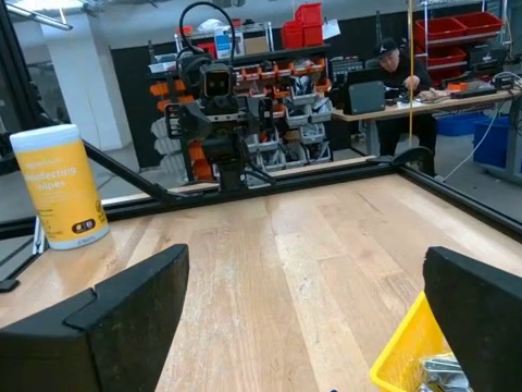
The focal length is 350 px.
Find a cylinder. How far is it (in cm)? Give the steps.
Location: (48, 147)
Edges: (42, 129), (81, 245)
Size in the image = sqrt((81 - 42)**2 + (245 - 129)**2) = 122 px
Real size ~ 20.9 cm
Distance = focal length * real size / size in the image = 350 * 20.9 / 122 = 60.0 cm
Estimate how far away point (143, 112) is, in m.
4.224
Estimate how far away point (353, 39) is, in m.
4.866
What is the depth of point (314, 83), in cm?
228.5
